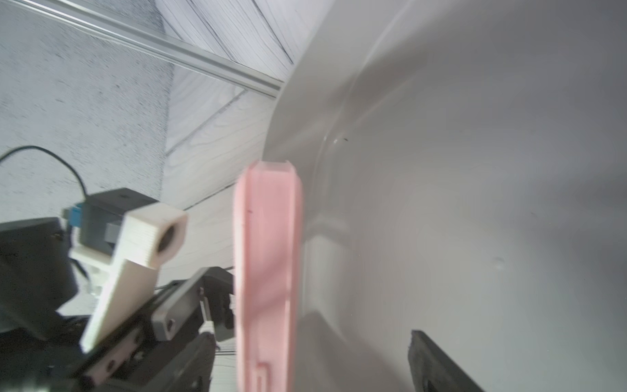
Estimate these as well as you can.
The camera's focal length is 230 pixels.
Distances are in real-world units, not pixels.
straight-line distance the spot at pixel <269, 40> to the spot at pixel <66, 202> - 42.9cm
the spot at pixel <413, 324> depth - 16.2cm
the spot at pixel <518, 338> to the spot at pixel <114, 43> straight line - 60.3cm
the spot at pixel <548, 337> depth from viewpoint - 10.2cm
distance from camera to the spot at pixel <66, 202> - 39.6cm
